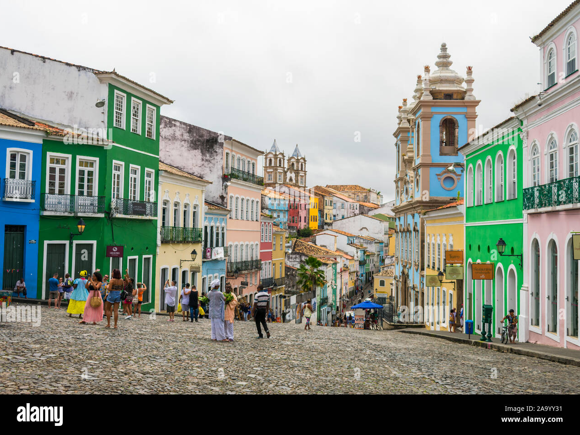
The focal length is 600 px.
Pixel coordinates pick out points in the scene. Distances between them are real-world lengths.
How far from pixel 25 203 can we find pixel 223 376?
16.3 meters

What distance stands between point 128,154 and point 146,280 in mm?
6465

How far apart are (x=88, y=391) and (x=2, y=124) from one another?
1709 cm

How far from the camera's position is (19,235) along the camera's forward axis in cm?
2351

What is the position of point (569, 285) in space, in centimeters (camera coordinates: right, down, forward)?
(836, 202, 1800)

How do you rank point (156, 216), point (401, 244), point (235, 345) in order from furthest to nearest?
point (401, 244), point (156, 216), point (235, 345)

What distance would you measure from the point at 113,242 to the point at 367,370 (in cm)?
1701

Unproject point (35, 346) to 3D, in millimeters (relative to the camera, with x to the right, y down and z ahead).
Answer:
(-5209, 2633, 12334)

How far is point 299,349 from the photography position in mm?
15406

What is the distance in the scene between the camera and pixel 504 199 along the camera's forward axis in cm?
2399

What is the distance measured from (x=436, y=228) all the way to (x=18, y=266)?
82.1 ft

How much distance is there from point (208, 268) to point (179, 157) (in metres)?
7.68

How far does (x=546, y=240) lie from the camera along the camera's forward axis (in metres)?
19.5

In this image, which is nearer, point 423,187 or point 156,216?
point 156,216

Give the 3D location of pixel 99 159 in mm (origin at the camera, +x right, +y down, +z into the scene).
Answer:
(-8185, -2477, 25919)

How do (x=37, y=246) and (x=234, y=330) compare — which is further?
(x=37, y=246)

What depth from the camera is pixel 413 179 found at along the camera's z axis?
47.0 meters

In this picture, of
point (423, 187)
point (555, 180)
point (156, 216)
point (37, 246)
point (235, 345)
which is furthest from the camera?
point (423, 187)

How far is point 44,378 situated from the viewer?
9.16 m

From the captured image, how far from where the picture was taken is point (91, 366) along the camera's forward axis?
34.3 ft

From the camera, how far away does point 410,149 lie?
5113cm

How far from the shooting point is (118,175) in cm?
2703
